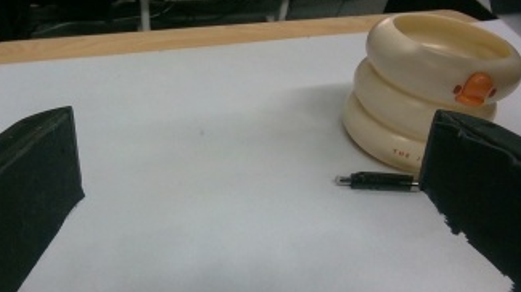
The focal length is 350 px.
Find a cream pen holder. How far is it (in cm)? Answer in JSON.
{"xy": [440, 64], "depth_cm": 22.1}
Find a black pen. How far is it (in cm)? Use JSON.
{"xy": [364, 180], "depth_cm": 25.3}
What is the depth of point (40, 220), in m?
0.072
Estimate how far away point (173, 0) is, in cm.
205.8
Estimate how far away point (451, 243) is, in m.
0.224
